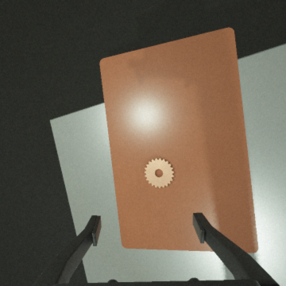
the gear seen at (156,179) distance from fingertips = 27 cm
